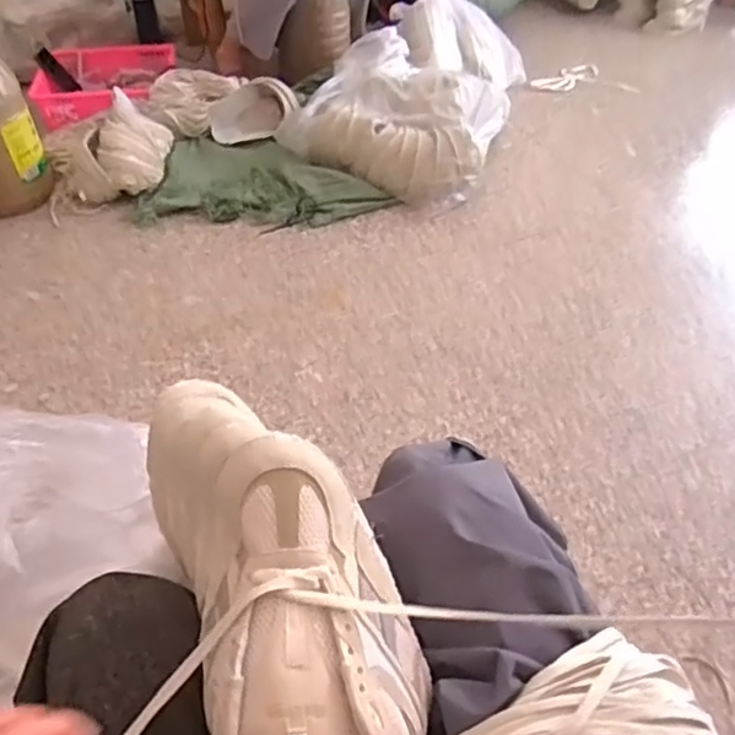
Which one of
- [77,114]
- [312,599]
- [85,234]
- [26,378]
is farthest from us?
[77,114]

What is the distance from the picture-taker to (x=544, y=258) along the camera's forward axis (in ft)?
4.813

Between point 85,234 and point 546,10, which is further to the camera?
point 546,10

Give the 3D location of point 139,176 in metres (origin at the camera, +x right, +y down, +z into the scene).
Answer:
(-0.503, -0.421, 1.541)

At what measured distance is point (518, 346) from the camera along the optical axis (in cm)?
128.3

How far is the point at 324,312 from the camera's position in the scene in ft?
4.351

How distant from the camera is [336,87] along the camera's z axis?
1.708 m

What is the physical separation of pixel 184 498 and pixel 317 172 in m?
1.188

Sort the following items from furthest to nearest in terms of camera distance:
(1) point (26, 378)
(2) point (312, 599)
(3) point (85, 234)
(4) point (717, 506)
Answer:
(3) point (85, 234) > (1) point (26, 378) > (4) point (717, 506) > (2) point (312, 599)

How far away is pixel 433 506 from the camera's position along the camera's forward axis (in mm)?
497

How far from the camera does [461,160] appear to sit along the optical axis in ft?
5.095

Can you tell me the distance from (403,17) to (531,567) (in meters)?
1.899

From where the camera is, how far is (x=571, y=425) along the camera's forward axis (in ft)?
3.792

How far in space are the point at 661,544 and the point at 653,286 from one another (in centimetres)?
60.1

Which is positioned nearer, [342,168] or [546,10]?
[342,168]

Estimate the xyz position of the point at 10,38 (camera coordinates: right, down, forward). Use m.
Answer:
(-0.945, -0.871, 1.848)

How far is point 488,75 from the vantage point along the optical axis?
195.1cm

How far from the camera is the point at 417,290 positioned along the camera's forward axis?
138.0 cm

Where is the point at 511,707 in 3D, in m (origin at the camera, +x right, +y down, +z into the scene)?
(0.083, 0.198, 0.410)

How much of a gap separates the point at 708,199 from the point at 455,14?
871 mm

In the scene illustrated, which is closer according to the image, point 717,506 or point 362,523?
point 362,523

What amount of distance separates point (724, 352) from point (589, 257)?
330 millimetres

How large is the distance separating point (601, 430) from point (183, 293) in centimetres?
80.3
